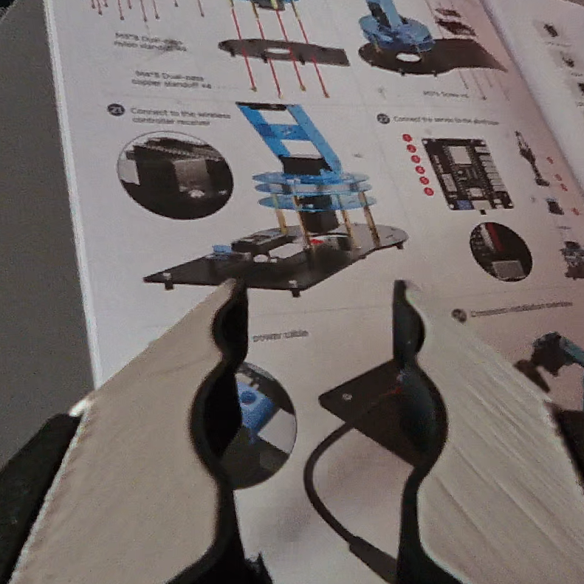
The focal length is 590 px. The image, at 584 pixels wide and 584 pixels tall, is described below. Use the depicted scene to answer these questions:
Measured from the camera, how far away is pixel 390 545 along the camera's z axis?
0.147 m

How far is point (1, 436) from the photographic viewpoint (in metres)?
0.137

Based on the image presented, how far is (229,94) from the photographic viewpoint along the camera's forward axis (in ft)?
0.712

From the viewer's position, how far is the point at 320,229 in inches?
7.72

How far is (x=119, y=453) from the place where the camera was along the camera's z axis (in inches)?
3.35

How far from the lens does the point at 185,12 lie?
0.233 m

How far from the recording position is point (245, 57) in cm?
22.9

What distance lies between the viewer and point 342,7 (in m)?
0.260
